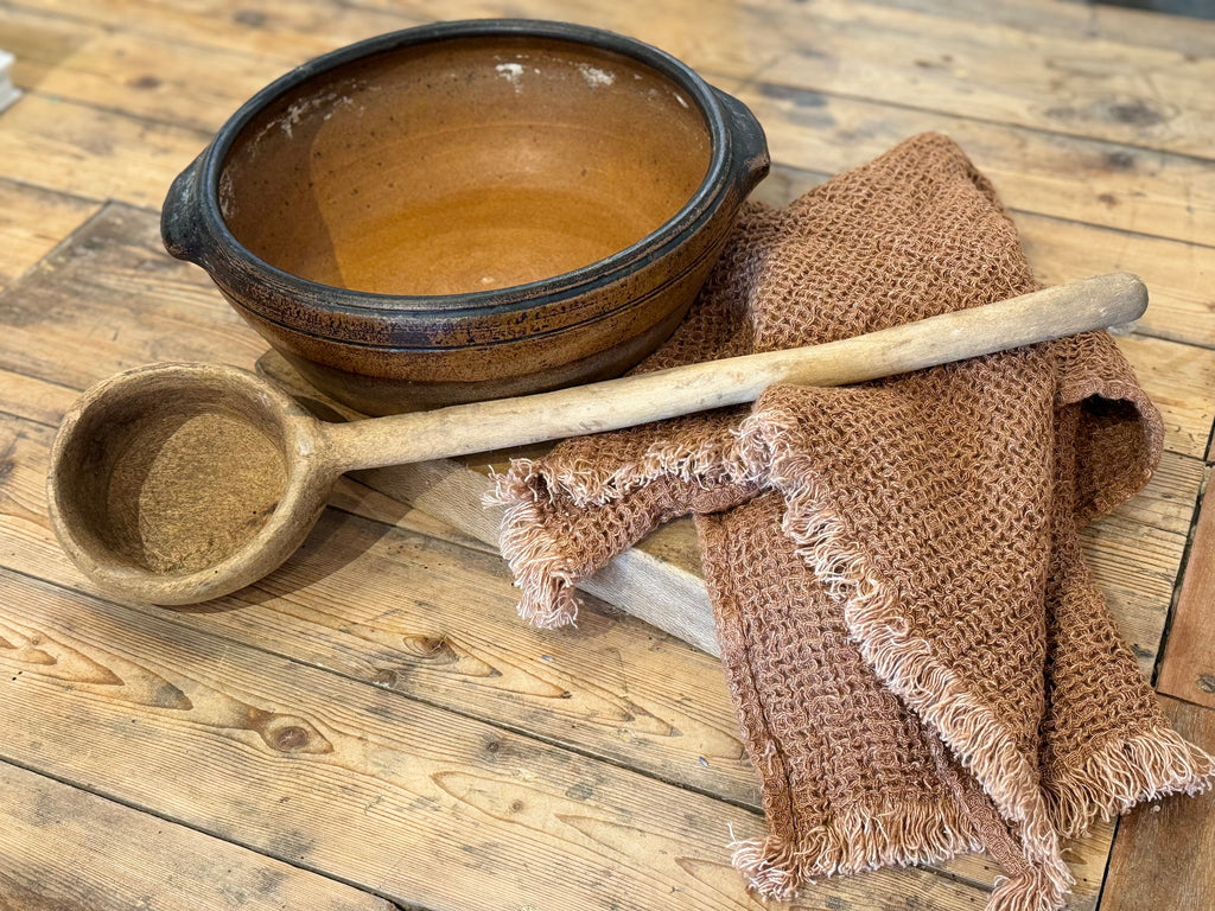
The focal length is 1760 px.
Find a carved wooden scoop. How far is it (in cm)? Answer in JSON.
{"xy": [279, 470], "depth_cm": 83.7}
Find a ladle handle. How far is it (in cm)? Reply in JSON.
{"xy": [739, 376], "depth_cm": 78.3}
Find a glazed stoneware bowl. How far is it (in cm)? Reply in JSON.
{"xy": [468, 209], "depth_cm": 94.5}
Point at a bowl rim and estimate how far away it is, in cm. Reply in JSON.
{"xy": [491, 295], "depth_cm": 74.4}
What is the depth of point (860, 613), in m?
0.73
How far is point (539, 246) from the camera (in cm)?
92.3
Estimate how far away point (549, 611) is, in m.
0.78
